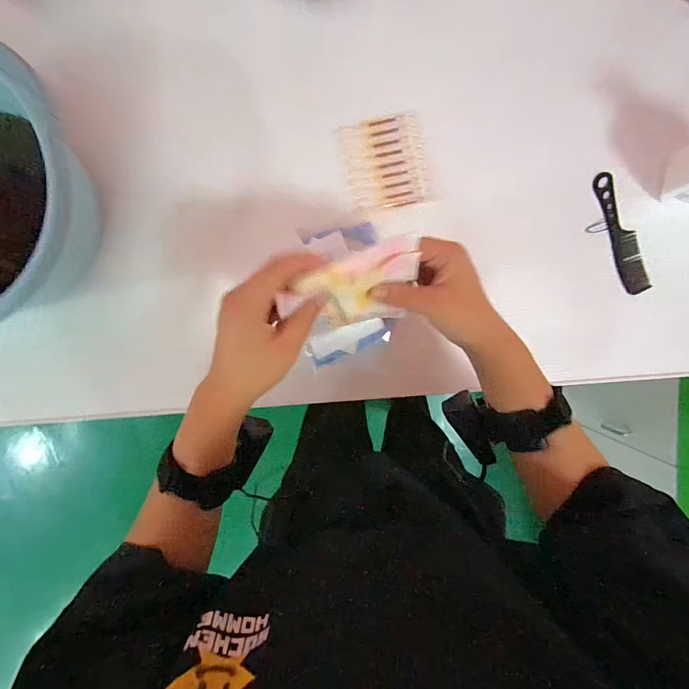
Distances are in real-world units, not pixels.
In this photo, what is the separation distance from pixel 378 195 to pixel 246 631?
1.388ft

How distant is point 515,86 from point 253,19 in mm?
332

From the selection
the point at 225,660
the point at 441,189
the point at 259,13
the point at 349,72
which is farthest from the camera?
the point at 441,189

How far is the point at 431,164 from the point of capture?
1.669ft

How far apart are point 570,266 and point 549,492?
1.138 ft

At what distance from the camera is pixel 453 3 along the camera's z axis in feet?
1.440

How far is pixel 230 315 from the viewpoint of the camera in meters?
0.246

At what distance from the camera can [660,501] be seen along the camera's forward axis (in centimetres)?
28.0

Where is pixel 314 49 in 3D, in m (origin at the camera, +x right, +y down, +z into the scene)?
(-0.037, -0.365, 0.440)

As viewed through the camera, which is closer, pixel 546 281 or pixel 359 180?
pixel 359 180

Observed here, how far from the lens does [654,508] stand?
0.898 ft

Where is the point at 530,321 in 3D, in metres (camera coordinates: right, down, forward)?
(0.291, -0.036, 0.558)

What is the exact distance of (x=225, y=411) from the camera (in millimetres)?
265

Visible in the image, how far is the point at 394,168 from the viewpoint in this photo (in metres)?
0.419

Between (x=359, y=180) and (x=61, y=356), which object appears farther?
(x=61, y=356)

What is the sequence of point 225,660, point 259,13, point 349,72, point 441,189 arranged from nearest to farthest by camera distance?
point 225,660
point 259,13
point 349,72
point 441,189

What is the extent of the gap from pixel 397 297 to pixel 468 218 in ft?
1.100

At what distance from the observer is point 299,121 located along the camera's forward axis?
44.7 cm

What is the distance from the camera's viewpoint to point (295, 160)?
0.443 metres

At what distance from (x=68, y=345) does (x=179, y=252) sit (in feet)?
0.654

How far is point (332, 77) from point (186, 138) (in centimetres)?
20.1

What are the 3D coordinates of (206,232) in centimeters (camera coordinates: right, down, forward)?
(-16.5, -13.4, 42.5)

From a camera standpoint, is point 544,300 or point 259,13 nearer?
point 259,13
